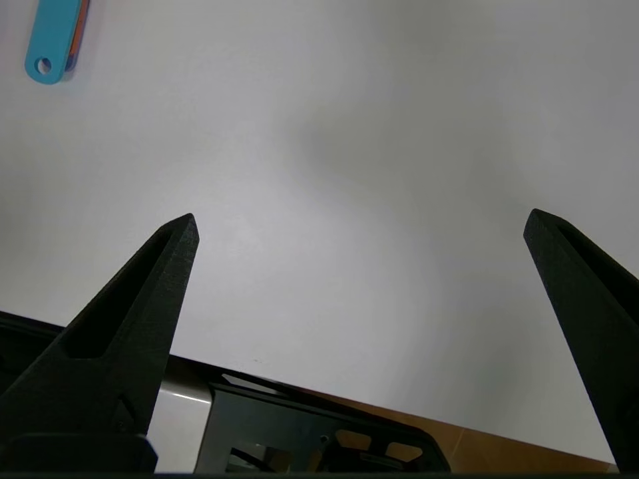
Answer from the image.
The camera is separated from the spot at pixel (409, 255) by twenty-eight centimetres.
The camera is separated from the spot at pixel (262, 247) by twenty-eight centimetres.
The camera is separated from the spot at pixel (61, 255) by twenty-eight centimetres.
